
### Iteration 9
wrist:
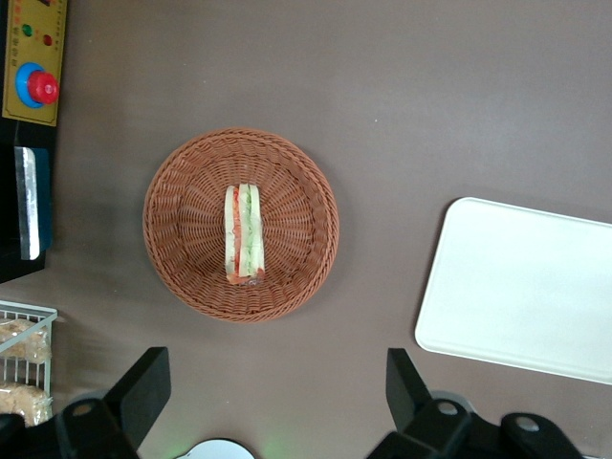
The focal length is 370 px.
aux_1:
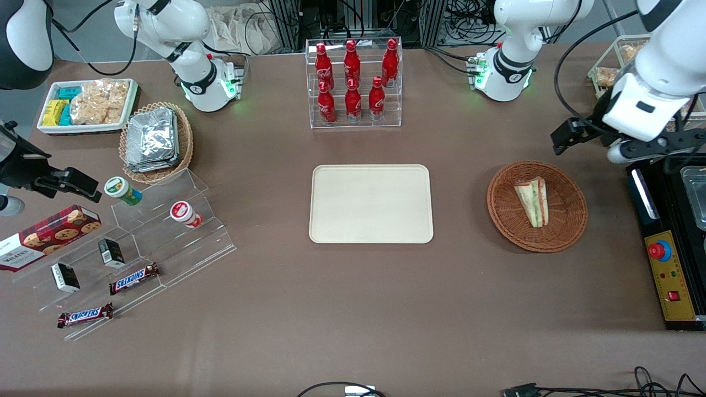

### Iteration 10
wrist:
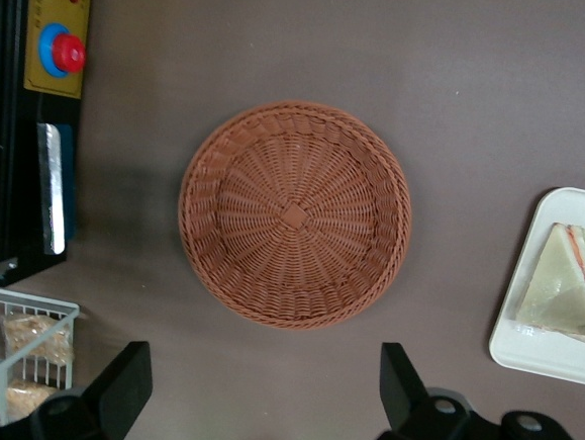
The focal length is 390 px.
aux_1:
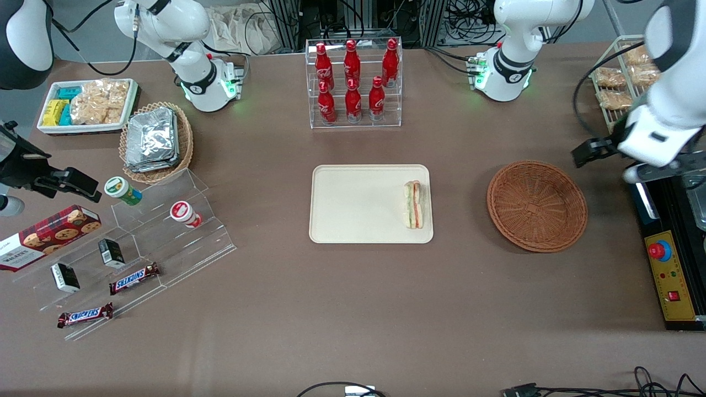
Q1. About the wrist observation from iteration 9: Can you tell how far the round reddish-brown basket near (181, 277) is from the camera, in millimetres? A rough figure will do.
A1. Around 585 mm

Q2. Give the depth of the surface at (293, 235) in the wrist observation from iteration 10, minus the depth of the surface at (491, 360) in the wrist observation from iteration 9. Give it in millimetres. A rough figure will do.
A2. -94 mm

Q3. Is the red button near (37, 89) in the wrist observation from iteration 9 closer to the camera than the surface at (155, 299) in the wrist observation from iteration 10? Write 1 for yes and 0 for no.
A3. 1

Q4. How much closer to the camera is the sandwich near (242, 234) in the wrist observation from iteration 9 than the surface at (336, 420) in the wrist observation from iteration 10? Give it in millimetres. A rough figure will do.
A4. 100 mm

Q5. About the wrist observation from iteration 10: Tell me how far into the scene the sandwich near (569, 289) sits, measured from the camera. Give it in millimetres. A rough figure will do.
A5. Around 523 mm

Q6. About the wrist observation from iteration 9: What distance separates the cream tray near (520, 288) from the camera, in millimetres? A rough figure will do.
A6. Around 604 mm

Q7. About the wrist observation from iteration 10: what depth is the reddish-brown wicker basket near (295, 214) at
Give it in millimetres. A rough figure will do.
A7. Around 530 mm

